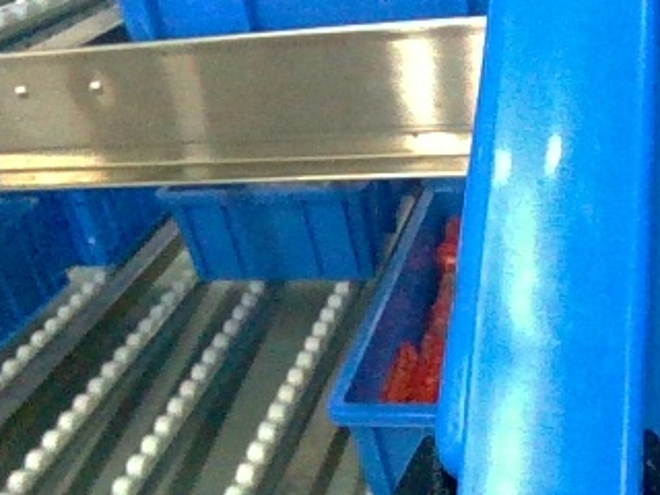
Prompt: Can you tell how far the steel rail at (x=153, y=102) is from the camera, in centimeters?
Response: About 55.1 cm.

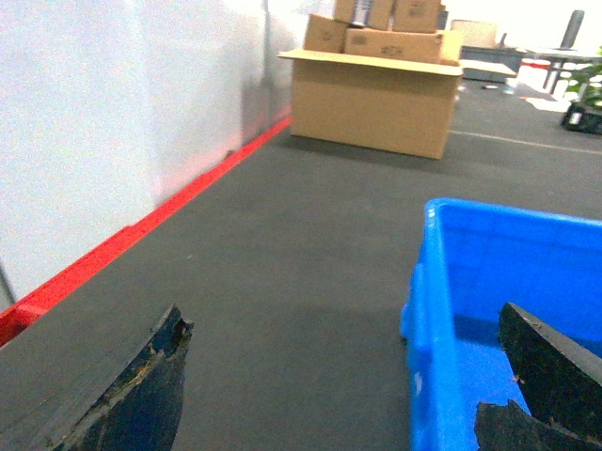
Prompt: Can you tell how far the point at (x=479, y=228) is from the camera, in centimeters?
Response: About 42.7 cm.

